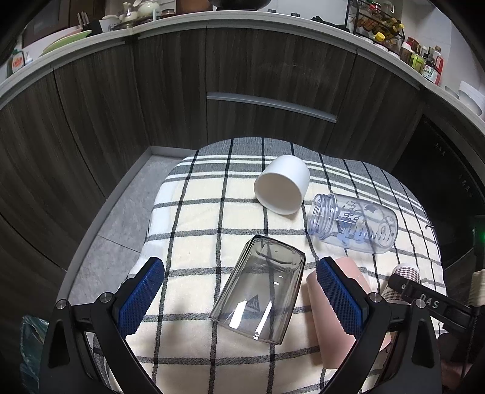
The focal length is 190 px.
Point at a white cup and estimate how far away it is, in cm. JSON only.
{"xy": [280, 188], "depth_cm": 23.3}
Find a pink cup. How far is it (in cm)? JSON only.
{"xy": [336, 344], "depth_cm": 11.5}
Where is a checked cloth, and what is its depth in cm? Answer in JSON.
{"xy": [206, 212], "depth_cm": 25.8}
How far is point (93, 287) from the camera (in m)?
0.568
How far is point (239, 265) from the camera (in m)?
0.161
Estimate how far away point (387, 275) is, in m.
0.205
